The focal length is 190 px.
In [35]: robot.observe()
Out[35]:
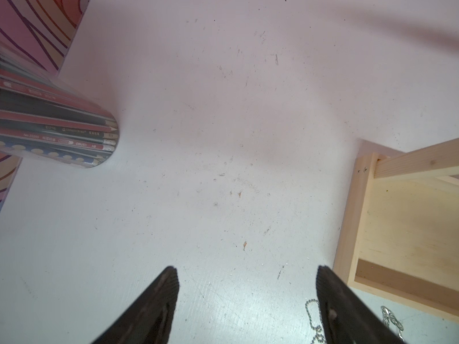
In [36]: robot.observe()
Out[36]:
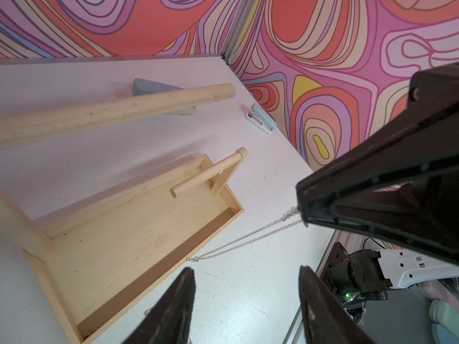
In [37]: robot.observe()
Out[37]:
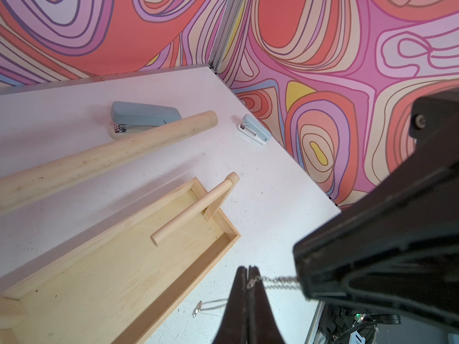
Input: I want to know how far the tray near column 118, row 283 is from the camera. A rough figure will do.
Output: 308 mm
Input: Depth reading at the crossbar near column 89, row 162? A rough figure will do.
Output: 140 mm
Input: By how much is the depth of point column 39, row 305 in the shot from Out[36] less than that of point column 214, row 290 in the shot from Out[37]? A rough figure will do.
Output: 88 mm
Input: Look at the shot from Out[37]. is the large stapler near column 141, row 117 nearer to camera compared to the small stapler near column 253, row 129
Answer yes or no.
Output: Yes
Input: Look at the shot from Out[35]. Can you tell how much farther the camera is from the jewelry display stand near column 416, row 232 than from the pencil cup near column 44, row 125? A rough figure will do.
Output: 42 mm
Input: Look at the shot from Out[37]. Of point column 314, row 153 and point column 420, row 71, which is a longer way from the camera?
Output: Point column 314, row 153
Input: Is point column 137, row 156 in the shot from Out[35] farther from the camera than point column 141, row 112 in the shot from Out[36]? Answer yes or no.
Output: Yes
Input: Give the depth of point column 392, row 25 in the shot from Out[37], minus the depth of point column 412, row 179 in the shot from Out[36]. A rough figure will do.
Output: 342 mm
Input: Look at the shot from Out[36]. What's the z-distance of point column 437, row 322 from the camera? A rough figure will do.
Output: 540 mm
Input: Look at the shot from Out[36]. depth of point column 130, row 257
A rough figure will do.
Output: 327 mm
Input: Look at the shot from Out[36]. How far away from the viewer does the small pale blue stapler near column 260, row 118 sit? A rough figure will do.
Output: 615 mm
